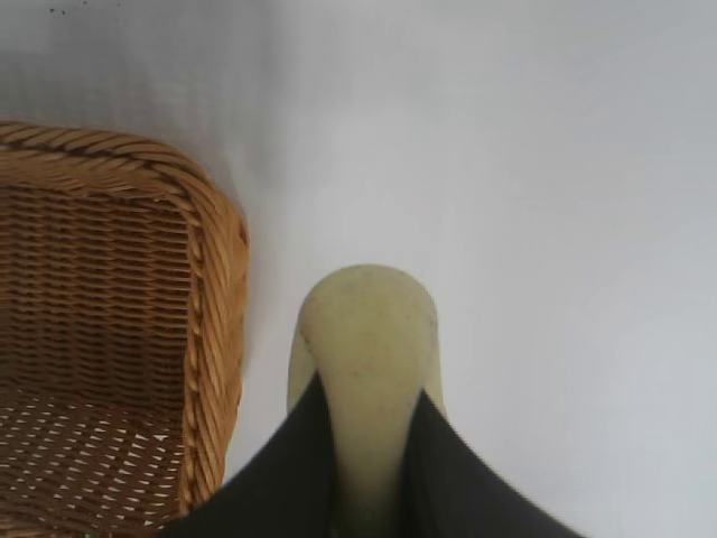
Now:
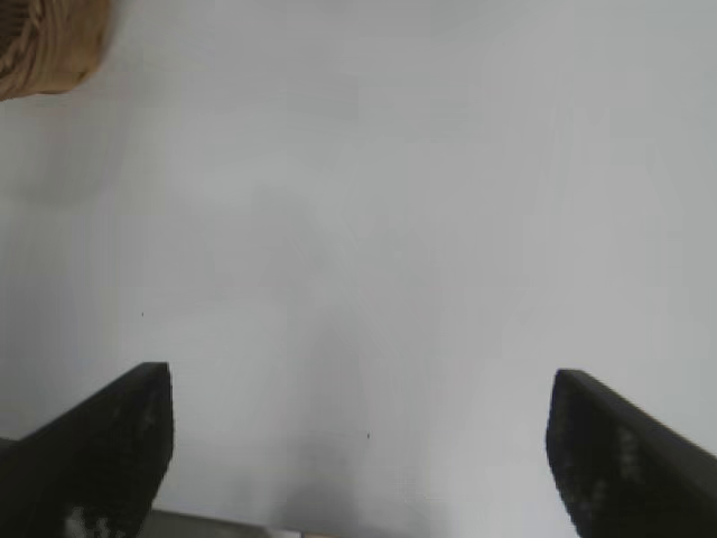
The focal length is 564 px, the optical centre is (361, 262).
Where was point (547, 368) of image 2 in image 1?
out of view
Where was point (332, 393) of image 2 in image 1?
out of view
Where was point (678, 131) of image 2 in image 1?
out of view
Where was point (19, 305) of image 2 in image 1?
out of view
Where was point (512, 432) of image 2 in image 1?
out of view
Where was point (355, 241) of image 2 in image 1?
out of view
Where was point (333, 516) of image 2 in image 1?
out of view
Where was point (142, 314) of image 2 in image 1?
out of view
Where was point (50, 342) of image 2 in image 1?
out of view
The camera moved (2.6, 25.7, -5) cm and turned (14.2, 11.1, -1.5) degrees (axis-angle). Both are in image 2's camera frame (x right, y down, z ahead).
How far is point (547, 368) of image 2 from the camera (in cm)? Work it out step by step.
Match in image 1: out of view, so can't triangulate
Depth by eye ≈ 32.9 cm
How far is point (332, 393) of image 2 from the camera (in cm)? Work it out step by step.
Match in image 1: out of view, so can't triangulate
Depth by eye ≈ 33.1 cm
